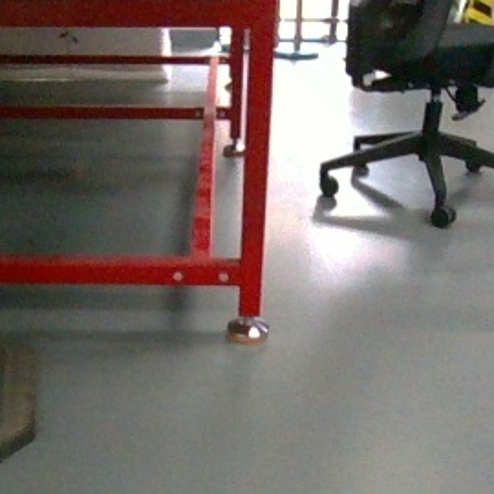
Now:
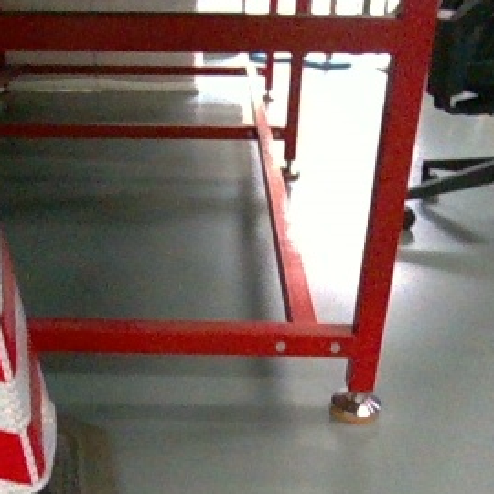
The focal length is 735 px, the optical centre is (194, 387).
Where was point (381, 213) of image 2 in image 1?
[252, 155]
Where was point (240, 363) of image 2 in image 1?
[155, 298]
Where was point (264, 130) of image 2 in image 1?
[210, 110]
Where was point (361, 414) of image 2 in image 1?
[251, 335]
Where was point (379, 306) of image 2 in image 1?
[258, 237]
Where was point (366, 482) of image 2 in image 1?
[245, 384]
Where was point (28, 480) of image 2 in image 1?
out of view
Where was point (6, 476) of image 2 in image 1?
out of view
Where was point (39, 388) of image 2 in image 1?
out of view
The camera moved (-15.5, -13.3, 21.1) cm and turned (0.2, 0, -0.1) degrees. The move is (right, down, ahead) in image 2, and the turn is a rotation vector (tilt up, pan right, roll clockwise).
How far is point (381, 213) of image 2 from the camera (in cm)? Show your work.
Match in image 1: (252, 155)
Lens distortion: small
With the camera's turn undone = (252, 155) rotated by (-0.2, 0, 0.1) degrees = (252, 158)
Parallax in x = 252 − 381 = -129 px
Pixels from centre = 252 − 194 = 58 px
Depth = (focal length × move right − pixels from centre × move ahead) / parallax = (735 × (-15.5) − 58 × 21.1) / (-129) = (-11392.5 − 1223.8) / (-129) = -12616.3 / (-129) = 97.8 cm
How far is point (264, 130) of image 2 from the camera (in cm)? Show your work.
Match in image 1: (210, 110)
Lens distortion: small
With the camera's turn undone = (210, 110) rotated by (-0.2, 0, 0.1) degrees = (210, 113)
Parallax in x = 210 − 264 = -54 px
Pixels from centre = 210 − 194 = 16 px
Depth = (focal length × move right − pixels from centre × move ahead) / parallax = (735 × (-15.5) − 16 × 21.1) / (-54) = (-11392.5 − 337.6) / (-54) = -11730.1 / (-54) = 217.2 cm
